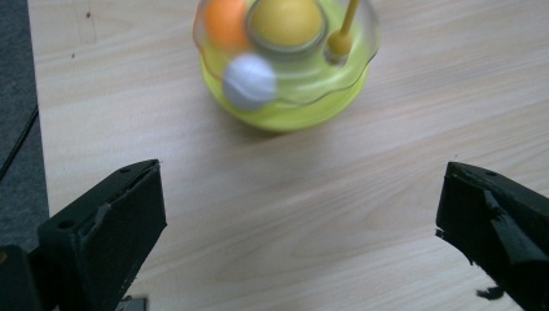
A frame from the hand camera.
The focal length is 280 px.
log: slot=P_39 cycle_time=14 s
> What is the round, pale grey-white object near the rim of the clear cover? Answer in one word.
Ball
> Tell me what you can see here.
A round yellow-green item with a clear wavy-edged cover and colourful round parts sits on a light wood-grain surface, with black gripper fingers on either side.
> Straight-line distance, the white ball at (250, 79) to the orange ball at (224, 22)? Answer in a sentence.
A string stretched from the white ball at (250, 79) to the orange ball at (224, 22) would measure 30 mm.
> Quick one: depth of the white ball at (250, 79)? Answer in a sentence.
In camera coordinates, the white ball at (250, 79) has a depth of 119 mm.
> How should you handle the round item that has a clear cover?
Grip it gently, without squeezing the cover.
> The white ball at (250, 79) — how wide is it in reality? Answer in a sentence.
Edge to edge, the white ball at (250, 79) spans 22 mm.
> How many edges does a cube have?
Twelve edges
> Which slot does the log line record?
The log line records slot P_39.
